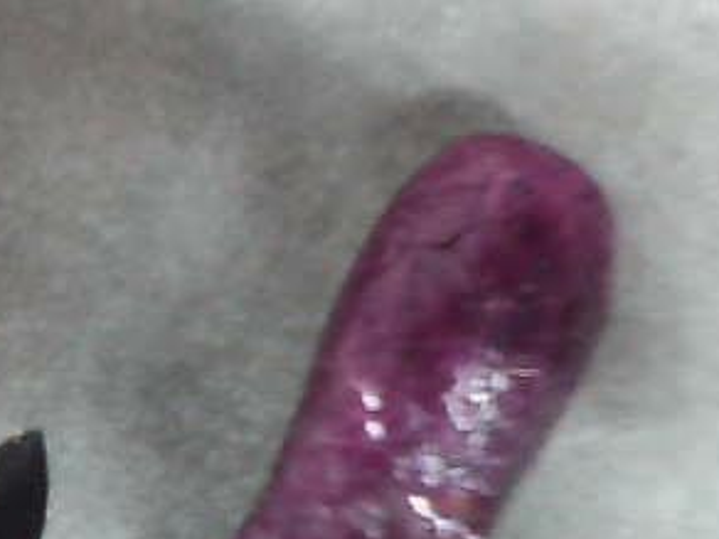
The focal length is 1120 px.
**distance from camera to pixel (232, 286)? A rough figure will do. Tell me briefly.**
20 centimetres from the camera.

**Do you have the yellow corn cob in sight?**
No.

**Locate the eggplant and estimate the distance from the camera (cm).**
(402, 483), 16 centimetres

